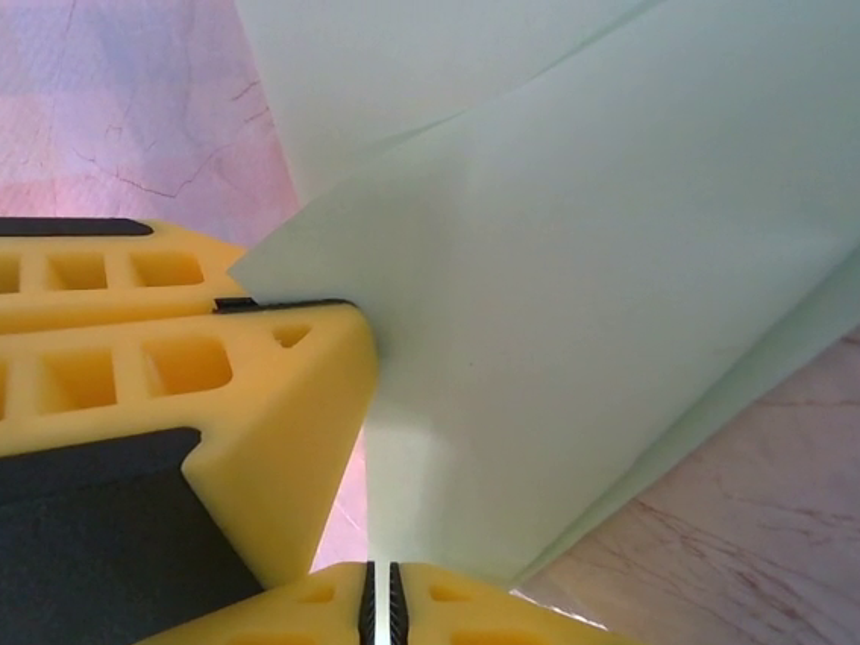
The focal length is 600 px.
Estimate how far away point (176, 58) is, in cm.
11.2
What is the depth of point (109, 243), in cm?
8.8
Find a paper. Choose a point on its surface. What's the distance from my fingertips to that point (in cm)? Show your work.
Where the fingertips would meet: at (381, 591), depth ≈ 9.3 cm
Paper: at (566, 257), depth ≈ 6.6 cm
Ahead = object depth - fingertip depth = 6.6 - 9.3 = -2.7 cm
Right of the fingertips ≈ 2.0 cm
Down from the fingertips ≈ -4.7 cm
Total distance = √(ahead² + right² + down²) = √((-2.7)² + 2.0² + (-4.7)²) = 5.8 cm
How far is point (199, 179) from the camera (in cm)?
12.1
